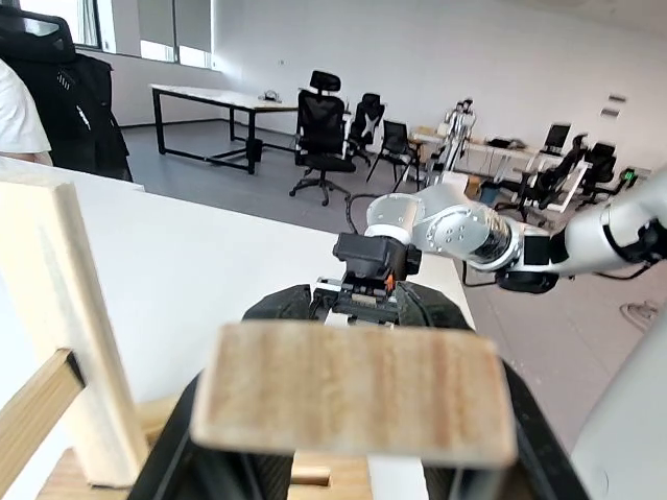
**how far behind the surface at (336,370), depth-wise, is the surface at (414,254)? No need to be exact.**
0.25 meters.

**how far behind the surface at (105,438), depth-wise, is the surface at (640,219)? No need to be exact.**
0.09 meters.

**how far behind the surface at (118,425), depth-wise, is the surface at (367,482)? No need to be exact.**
0.05 meters.

